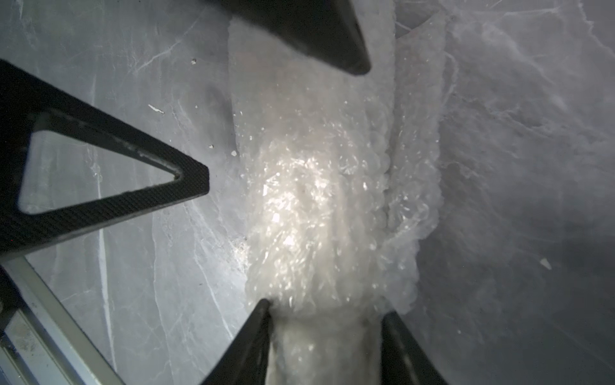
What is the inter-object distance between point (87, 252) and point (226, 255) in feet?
0.392

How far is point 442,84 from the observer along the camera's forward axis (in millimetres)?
128

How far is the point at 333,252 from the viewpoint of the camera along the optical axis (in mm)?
80

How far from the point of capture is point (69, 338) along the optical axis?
162 mm

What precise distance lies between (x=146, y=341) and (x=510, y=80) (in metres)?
0.282

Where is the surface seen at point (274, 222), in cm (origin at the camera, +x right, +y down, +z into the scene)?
(-1.7, 1.3, 8.8)

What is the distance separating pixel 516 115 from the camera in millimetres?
123

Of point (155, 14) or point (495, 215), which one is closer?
point (495, 215)

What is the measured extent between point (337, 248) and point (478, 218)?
3.64 inches

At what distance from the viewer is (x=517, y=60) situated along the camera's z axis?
0.412ft

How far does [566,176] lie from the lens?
0.380 feet

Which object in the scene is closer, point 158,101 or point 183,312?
point 183,312

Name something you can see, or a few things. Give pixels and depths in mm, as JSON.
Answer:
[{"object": "bubble wrap", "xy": [292, 200], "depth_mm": 86}]

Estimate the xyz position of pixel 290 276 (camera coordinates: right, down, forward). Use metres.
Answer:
(-0.010, 0.030, 0.079)

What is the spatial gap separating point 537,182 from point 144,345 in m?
0.266

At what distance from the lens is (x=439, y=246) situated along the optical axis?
123 millimetres

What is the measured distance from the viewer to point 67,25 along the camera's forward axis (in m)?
0.196

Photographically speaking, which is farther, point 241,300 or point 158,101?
point 158,101
